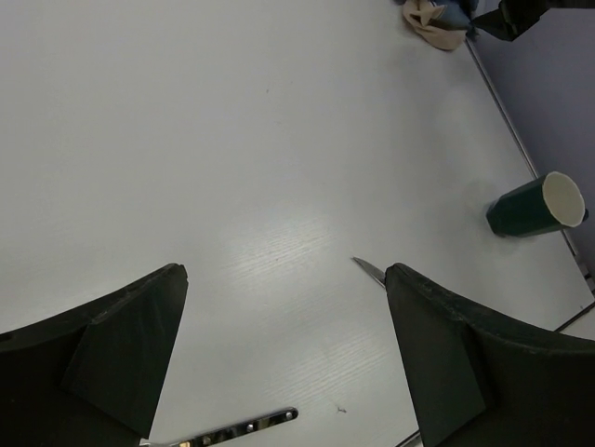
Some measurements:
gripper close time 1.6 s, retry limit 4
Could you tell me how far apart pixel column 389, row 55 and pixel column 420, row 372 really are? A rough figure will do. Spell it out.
twenty-four inches
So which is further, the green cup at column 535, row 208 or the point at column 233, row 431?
the green cup
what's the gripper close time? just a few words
1.6 s
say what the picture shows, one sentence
Two dark gripper fingers over a white table with a green cup, a pointed metal blade, a black riveted handle and some bunched cloth near the edge.
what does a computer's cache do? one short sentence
It keeps recently or often used data close by so it can be read faster.
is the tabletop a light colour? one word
Yes
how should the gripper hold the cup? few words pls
gently around its sides
